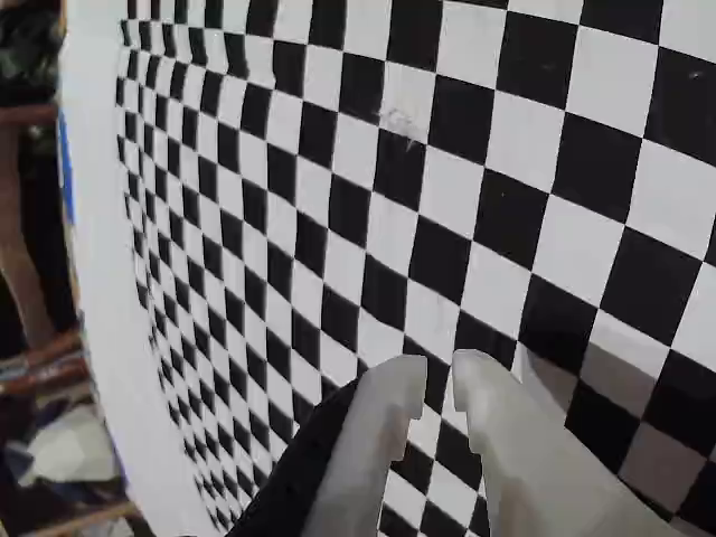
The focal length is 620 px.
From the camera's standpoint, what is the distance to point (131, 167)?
36.3 centimetres

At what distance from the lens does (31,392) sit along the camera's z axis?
1218 millimetres

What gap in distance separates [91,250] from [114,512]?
0.947 meters

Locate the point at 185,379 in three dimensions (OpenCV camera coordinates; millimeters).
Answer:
(-142, 76, 373)

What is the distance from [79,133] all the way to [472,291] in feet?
1.444

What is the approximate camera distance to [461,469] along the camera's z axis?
7.29 inches

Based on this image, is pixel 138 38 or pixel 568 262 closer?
pixel 568 262

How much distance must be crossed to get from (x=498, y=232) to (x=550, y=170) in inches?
0.92

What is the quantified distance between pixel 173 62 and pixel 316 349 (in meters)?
0.167

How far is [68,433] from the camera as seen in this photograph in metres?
1.305

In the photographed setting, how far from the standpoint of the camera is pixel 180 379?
0.381 metres

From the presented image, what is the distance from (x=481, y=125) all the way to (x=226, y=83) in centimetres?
13.8

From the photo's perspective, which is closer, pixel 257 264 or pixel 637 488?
pixel 637 488

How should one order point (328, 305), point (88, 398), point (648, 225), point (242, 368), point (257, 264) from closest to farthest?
point (648, 225) → point (328, 305) → point (257, 264) → point (242, 368) → point (88, 398)

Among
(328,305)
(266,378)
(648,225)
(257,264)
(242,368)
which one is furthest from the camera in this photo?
(242,368)

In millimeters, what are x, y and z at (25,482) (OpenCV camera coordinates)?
(-1012, 587, 1227)

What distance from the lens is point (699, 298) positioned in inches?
4.52

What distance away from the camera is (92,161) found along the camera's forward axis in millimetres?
443

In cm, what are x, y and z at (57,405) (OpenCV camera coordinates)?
(-90.4, 37.2, 132.5)

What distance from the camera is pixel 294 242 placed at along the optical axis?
226mm

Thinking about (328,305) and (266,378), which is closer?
(328,305)

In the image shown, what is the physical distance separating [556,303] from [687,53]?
69 millimetres

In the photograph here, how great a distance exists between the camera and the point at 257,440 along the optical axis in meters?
0.306
